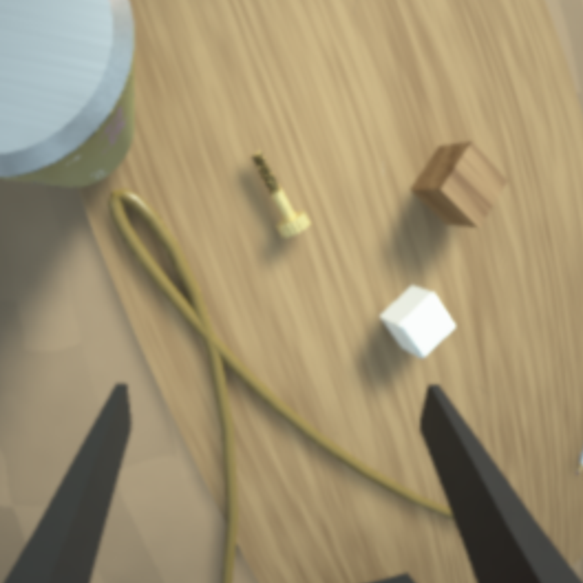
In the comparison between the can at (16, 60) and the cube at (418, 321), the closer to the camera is the can.
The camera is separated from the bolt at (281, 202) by 23 cm.
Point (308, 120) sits 23 cm from the camera.
